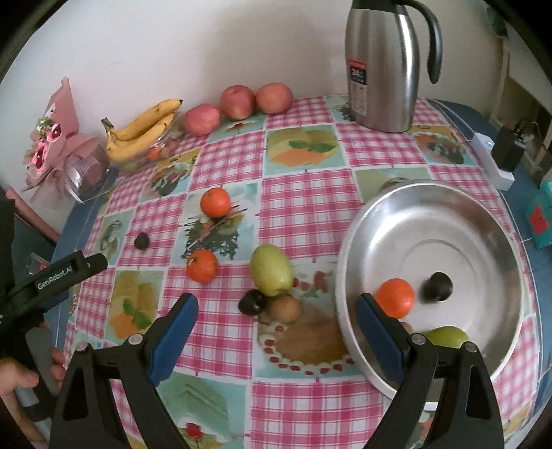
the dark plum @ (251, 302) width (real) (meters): 0.024
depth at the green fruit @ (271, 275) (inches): 7.2
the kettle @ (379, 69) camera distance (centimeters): 20.6
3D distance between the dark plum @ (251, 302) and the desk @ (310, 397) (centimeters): 10.7
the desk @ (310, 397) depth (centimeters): 15.0
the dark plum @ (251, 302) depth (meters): 0.188
